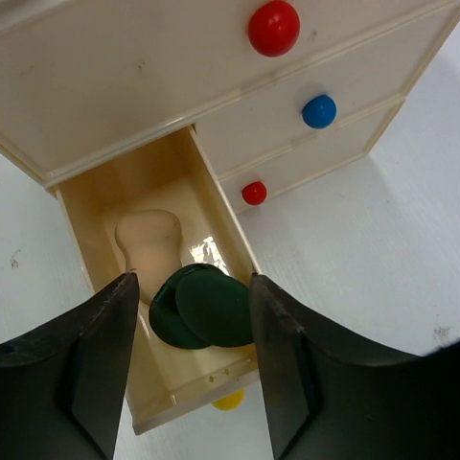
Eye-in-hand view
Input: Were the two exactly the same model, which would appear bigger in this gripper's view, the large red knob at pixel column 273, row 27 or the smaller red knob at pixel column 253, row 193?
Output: the large red knob
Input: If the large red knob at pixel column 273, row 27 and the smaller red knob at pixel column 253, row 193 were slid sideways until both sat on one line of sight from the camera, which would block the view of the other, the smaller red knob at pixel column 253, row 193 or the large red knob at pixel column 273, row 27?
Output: the large red knob
